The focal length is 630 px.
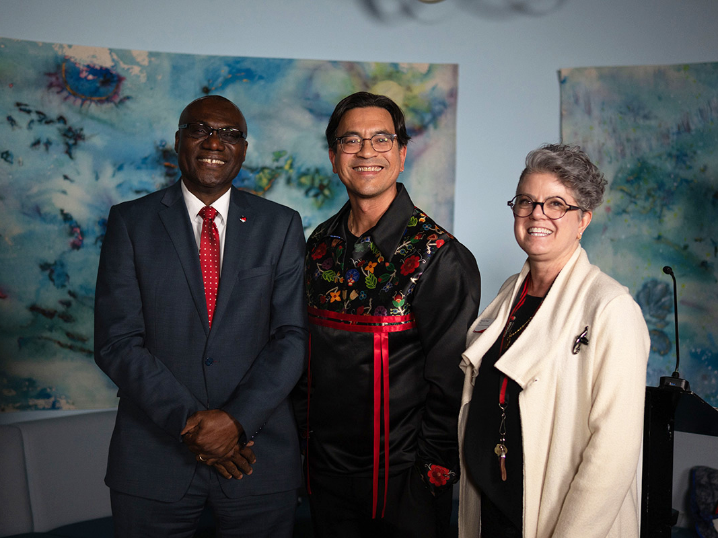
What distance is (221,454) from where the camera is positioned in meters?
1.80

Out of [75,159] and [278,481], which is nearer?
[278,481]

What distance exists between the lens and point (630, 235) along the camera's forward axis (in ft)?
10.9

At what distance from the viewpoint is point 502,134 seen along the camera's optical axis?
3487 millimetres

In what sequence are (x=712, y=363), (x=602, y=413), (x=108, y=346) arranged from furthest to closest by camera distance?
1. (x=712, y=363)
2. (x=108, y=346)
3. (x=602, y=413)

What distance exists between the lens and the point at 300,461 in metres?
2.03

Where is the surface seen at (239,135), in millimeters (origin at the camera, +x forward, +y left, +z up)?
(2014, 378, 424)

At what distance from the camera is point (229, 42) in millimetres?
3408

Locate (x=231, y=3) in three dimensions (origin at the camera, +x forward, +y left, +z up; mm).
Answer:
(3398, 680, 1421)

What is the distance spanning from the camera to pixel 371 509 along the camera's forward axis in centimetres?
192

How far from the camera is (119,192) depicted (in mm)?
3330

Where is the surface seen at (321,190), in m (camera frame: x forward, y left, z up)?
(3.49, 0.21, 0.43)

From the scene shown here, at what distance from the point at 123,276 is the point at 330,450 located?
822mm

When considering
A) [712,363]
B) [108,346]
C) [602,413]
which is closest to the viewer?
[602,413]

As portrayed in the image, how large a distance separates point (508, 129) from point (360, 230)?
5.72ft

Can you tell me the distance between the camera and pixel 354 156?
202 centimetres

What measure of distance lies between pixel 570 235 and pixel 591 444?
0.54m

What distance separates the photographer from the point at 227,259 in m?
1.94

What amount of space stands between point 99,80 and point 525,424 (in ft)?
9.19

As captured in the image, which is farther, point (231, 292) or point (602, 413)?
point (231, 292)

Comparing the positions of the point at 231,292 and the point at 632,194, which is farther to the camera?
the point at 632,194

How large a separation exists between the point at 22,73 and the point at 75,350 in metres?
1.44

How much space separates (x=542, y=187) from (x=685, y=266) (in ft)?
6.46
